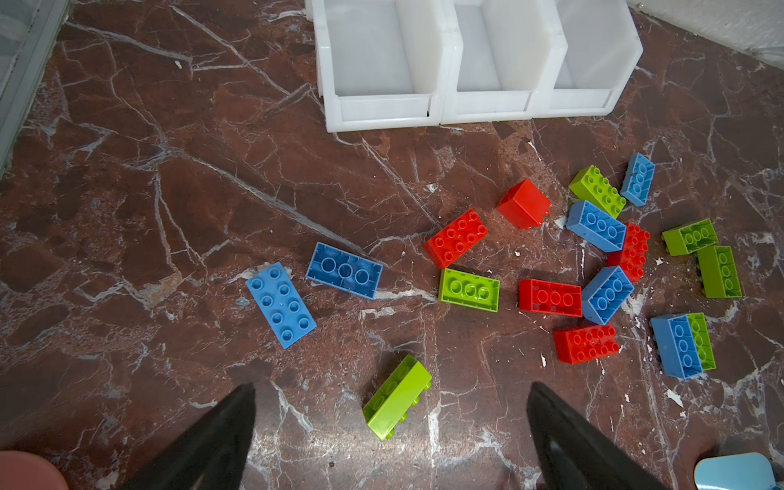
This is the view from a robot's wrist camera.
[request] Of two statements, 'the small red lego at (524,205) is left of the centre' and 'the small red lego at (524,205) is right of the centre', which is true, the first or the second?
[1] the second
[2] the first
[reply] 1
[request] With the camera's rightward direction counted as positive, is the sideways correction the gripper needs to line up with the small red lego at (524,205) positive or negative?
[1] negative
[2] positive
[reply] 2
